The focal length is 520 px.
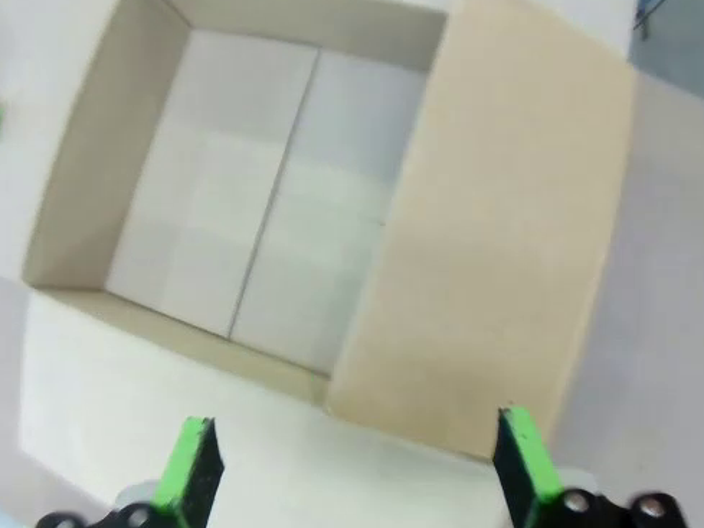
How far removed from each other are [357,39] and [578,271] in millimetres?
229

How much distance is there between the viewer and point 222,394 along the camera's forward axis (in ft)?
0.96

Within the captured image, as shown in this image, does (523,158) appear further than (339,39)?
No

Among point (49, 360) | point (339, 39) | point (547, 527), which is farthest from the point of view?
point (339, 39)

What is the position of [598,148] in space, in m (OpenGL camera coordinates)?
(0.134, 0.063, -0.257)

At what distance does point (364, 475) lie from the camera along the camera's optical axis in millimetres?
279

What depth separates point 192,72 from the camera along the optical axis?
41.1 cm

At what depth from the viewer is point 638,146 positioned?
14.15 inches

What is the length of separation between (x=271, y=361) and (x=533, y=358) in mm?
190

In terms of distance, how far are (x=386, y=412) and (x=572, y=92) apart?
19.3 centimetres

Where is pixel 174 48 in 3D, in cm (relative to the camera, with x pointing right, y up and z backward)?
(-14.9, 18.4, -39.9)

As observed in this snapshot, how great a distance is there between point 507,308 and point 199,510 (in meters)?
0.18

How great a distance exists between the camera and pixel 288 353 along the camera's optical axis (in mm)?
383

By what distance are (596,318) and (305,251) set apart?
0.22 metres

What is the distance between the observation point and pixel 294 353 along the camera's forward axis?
0.38 meters

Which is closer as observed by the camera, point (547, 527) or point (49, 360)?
point (547, 527)

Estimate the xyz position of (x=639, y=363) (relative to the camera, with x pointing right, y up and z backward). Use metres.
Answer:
(0.219, -0.074, -0.350)

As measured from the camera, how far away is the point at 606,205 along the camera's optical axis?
259 millimetres

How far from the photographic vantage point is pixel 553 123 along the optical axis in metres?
0.25

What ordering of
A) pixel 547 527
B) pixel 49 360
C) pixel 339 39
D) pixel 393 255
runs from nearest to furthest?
1. pixel 547 527
2. pixel 393 255
3. pixel 49 360
4. pixel 339 39

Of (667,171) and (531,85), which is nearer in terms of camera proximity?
(531,85)

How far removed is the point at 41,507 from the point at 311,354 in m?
0.33

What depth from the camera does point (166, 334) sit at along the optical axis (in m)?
0.34
